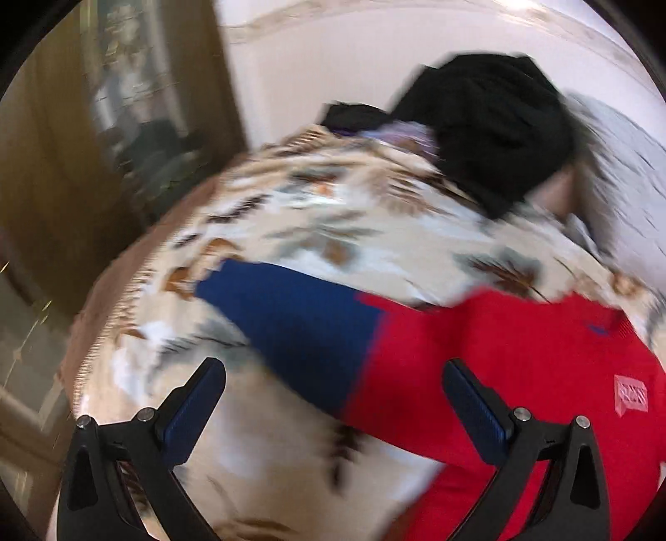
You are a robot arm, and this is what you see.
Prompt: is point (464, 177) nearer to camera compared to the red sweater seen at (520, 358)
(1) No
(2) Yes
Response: (1)

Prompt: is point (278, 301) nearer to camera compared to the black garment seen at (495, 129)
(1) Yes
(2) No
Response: (1)

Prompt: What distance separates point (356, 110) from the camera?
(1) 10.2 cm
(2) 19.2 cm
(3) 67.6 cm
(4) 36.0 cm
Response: (3)

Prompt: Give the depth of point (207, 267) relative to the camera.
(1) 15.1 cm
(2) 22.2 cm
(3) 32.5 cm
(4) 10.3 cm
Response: (3)

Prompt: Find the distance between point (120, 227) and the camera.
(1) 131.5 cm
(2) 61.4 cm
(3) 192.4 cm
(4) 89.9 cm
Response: (2)

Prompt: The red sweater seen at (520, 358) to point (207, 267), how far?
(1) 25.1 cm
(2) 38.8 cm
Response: (2)

